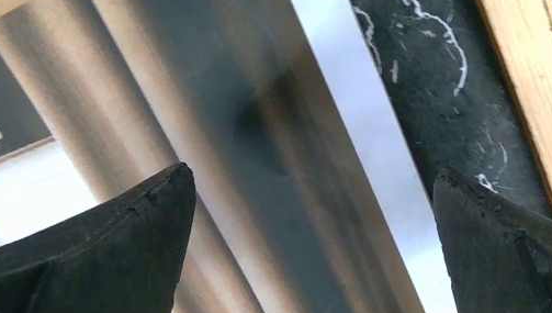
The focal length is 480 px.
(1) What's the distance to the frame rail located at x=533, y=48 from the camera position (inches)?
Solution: The depth is 4.7 inches.
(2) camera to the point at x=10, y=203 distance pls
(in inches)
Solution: That's 8.3 inches.
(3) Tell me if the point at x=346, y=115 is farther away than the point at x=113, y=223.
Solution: Yes.
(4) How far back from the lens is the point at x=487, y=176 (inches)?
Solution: 6.3 inches from the camera.
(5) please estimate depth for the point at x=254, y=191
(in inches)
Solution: It's 7.1 inches away.
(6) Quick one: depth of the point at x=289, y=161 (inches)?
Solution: Close to 6.7 inches.
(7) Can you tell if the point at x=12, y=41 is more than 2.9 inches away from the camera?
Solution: Yes.
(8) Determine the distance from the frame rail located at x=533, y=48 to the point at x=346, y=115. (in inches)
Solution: Approximately 2.4 inches.
